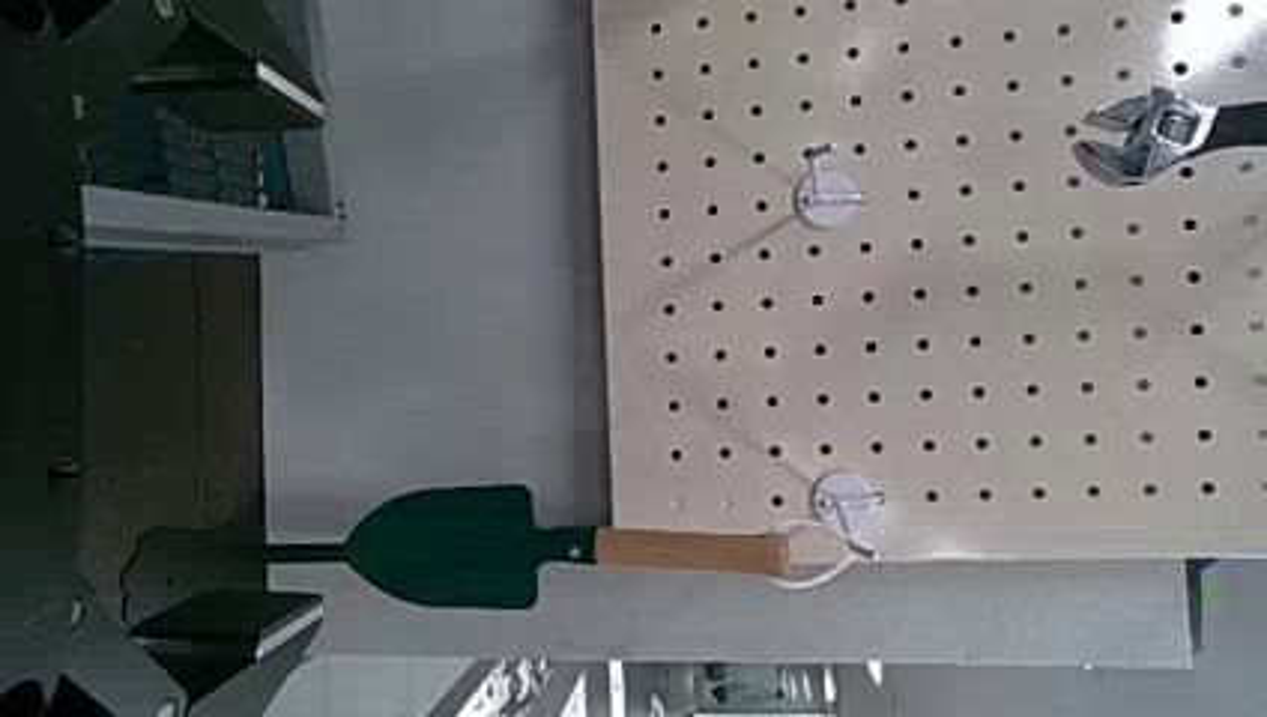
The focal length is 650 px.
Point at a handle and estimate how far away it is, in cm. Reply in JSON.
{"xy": [626, 548], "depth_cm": 29.9}
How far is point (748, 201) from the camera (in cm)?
38.4
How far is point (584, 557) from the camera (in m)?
0.305
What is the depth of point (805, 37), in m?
0.382
